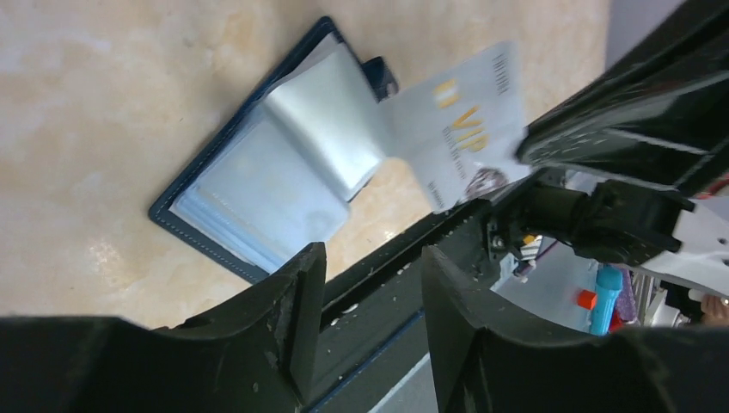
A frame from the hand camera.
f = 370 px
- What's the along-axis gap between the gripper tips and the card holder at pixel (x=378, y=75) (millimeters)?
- The card holder at pixel (x=378, y=75): 144 millimeters.
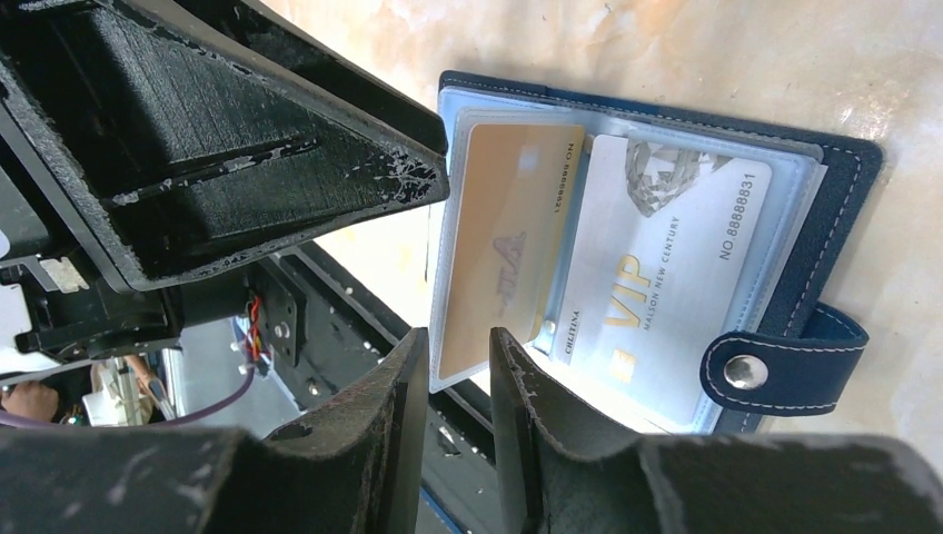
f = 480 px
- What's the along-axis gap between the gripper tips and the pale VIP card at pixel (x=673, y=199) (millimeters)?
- The pale VIP card at pixel (x=673, y=199): 29 millimeters.
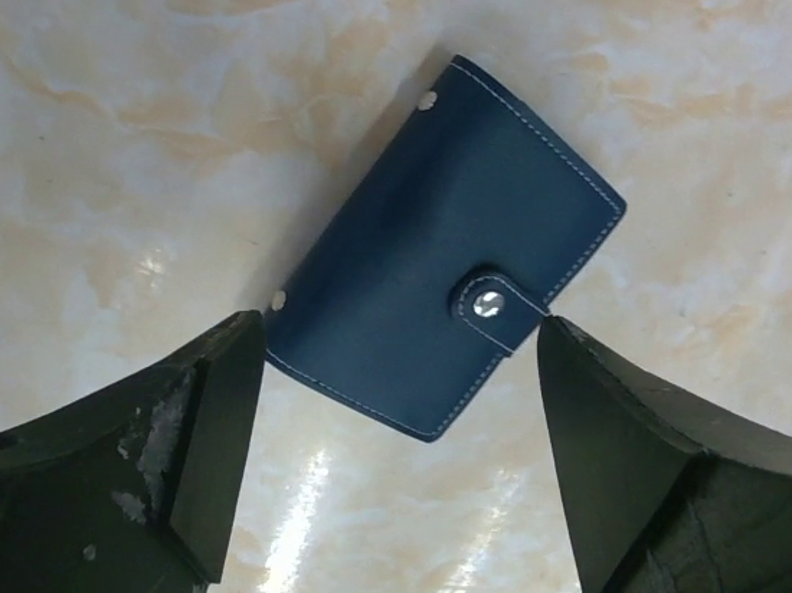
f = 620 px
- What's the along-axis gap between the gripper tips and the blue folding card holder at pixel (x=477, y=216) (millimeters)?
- The blue folding card holder at pixel (x=477, y=216): 46 millimeters.
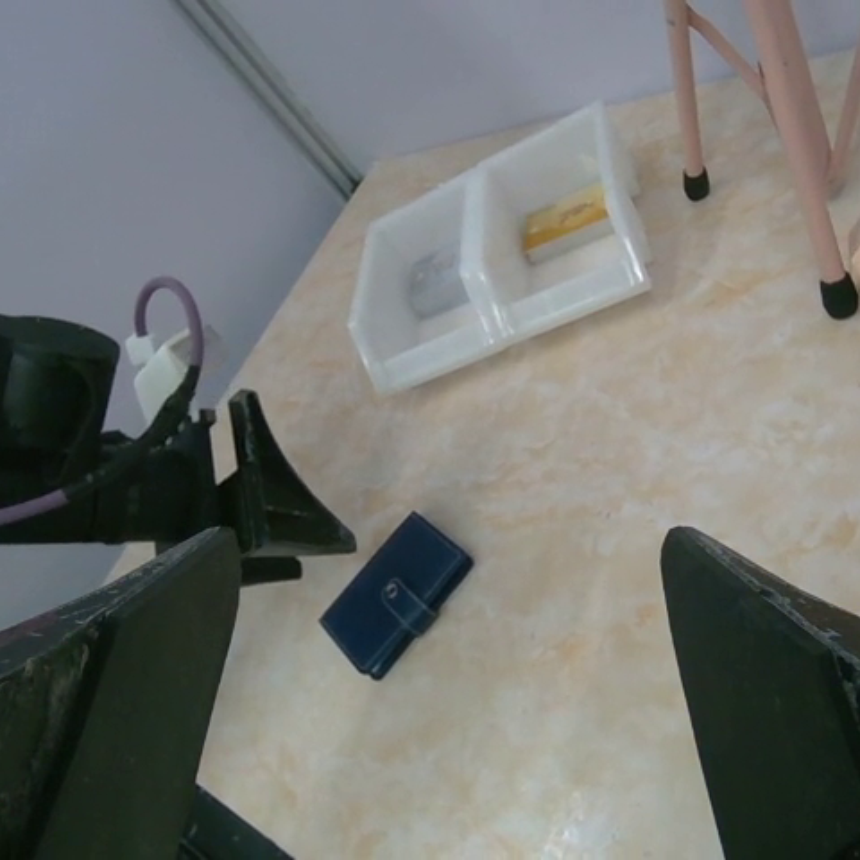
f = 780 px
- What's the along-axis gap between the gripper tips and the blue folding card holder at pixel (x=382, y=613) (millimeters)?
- The blue folding card holder at pixel (x=382, y=613): 165 millimeters.
